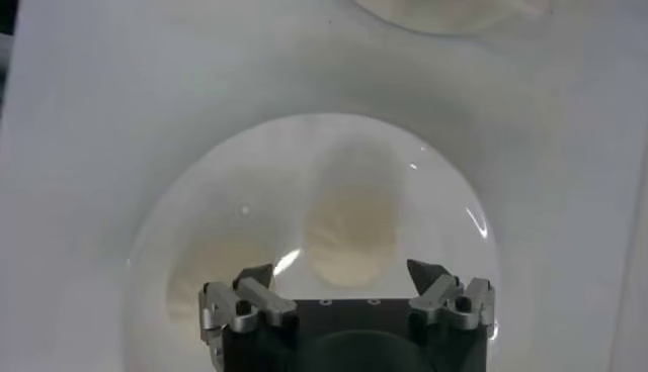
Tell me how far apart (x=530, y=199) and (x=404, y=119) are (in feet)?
0.51

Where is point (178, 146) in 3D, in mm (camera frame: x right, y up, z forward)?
(-115, 36, 258)

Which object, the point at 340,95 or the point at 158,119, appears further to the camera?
the point at 340,95

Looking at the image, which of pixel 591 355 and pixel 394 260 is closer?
pixel 394 260

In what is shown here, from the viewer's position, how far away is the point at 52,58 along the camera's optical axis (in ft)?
0.78

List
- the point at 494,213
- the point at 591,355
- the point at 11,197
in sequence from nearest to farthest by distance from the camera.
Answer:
1. the point at 11,197
2. the point at 494,213
3. the point at 591,355

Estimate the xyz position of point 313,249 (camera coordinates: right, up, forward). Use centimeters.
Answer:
(-1.1, -4.8, 27.9)

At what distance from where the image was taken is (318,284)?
0.926 ft

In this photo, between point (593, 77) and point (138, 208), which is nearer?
point (138, 208)

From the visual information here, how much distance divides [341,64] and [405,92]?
0.06 meters

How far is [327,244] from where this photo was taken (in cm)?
28.2

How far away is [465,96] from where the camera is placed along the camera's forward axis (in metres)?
0.31

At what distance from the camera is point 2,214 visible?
0.23m

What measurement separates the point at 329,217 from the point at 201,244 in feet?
0.34

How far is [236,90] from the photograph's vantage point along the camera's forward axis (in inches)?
10.48

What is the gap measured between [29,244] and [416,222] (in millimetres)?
300

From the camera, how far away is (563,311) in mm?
343

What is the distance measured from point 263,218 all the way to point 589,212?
334 millimetres

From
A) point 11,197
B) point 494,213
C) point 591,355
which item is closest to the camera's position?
point 11,197

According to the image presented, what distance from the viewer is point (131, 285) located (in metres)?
0.24

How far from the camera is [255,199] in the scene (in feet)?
0.86

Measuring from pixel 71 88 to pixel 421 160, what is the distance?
0.891ft

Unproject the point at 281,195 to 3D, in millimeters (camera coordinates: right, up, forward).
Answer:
(-36, -3, 268)
